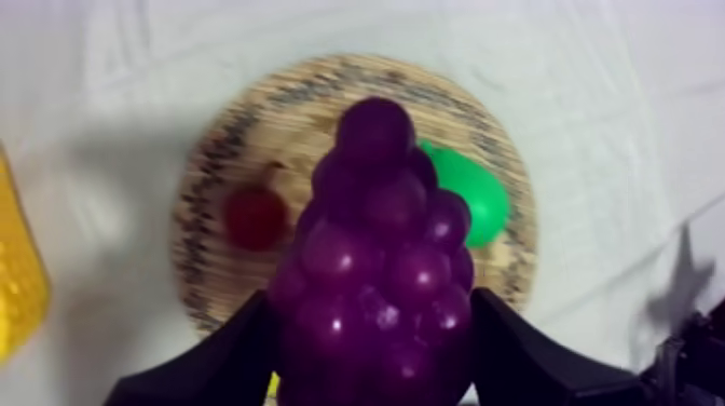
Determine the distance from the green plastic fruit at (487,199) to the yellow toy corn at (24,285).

37.0 centimetres

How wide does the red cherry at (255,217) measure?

4.7 centimetres

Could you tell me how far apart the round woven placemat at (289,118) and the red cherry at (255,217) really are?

9.0 centimetres

